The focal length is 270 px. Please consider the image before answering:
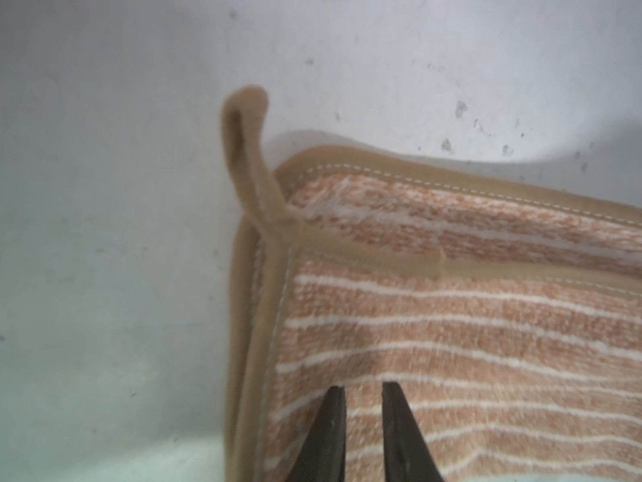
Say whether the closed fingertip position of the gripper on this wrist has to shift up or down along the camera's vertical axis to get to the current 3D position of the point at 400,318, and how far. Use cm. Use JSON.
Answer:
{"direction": "up", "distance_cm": 2.3}

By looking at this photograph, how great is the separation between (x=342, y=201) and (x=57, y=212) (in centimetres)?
6.9

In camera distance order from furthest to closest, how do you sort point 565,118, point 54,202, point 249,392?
point 565,118 > point 249,392 > point 54,202

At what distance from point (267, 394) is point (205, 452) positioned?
3.0 centimetres

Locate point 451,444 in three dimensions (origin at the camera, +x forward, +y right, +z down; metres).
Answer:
(0.111, 0.056, 0.081)

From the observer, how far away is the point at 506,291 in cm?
10.1

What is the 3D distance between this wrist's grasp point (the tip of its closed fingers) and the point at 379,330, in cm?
2.3

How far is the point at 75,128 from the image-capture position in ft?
0.205

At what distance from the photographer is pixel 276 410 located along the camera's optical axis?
0.291ft

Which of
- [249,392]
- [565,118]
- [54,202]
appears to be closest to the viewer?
[54,202]

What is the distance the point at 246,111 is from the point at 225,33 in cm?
1.6

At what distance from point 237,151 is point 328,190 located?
0.027 metres

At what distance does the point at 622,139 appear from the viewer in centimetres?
12.3

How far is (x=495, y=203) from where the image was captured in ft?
0.318

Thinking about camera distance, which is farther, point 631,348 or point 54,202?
point 631,348

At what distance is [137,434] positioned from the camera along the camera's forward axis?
8.4cm

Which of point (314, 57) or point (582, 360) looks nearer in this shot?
point (314, 57)

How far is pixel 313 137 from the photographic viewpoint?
7.8 cm

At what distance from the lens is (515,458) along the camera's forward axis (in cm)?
12.1

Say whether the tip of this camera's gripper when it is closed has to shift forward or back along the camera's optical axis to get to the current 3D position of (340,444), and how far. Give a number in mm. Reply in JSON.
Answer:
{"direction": "back", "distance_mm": 20}

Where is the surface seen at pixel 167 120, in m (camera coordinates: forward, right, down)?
(0.067, -0.036, -0.027)

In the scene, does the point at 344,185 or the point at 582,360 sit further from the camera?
the point at 582,360

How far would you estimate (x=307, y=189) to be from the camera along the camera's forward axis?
0.080 m

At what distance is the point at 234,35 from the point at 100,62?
28 mm

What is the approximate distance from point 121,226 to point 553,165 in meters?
0.158

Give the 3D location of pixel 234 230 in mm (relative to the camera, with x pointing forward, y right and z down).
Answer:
(78, -24, -3)

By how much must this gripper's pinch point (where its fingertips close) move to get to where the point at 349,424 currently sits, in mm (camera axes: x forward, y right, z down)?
(2, 2, 12)
